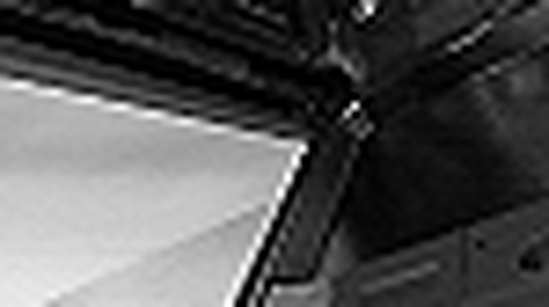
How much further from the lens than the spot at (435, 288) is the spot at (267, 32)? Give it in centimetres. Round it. approximately 43 centimeters
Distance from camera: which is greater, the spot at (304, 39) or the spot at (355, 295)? the spot at (304, 39)
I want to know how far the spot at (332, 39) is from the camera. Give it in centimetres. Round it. approximately 92 centimeters
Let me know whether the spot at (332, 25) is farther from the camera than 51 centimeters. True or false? true
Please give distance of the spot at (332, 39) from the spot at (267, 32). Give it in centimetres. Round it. approximately 13 centimeters
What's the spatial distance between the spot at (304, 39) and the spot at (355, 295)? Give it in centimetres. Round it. approximately 50 centimeters
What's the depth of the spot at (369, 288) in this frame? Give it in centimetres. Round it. approximately 45 centimeters
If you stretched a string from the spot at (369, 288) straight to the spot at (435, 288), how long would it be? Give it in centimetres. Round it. approximately 6 centimeters
